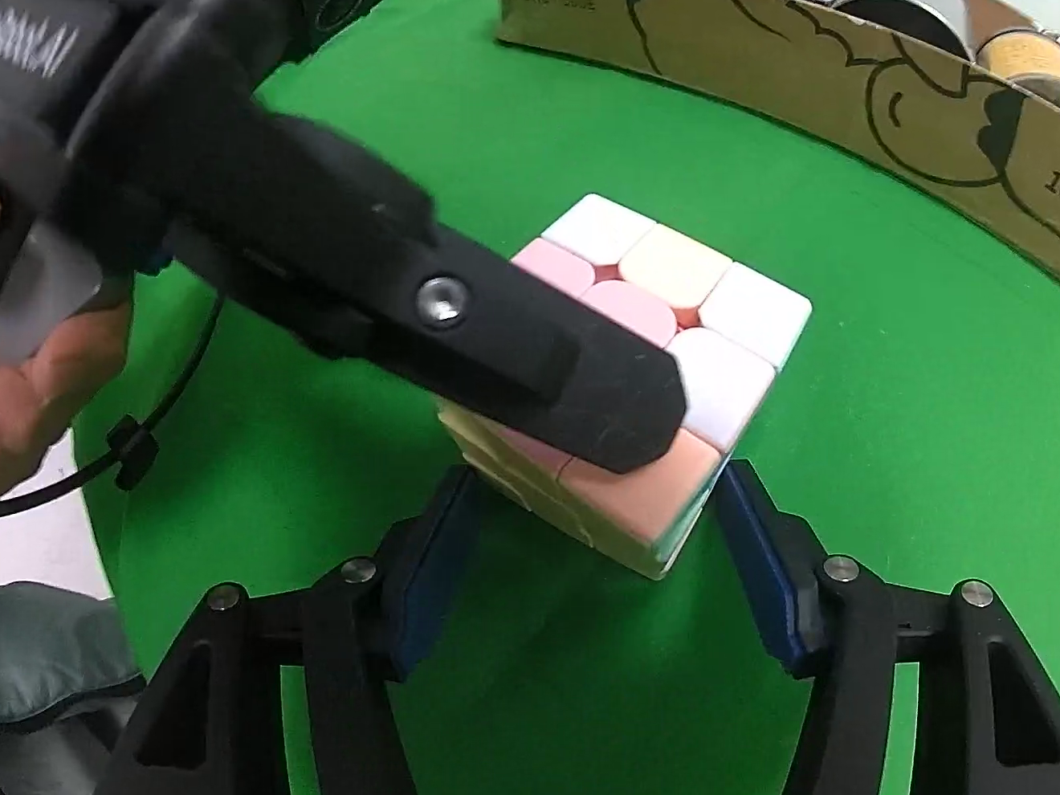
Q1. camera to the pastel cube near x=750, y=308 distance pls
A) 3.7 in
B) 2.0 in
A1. A) 3.7 in

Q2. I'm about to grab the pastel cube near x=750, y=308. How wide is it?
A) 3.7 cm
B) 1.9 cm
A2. B) 1.9 cm

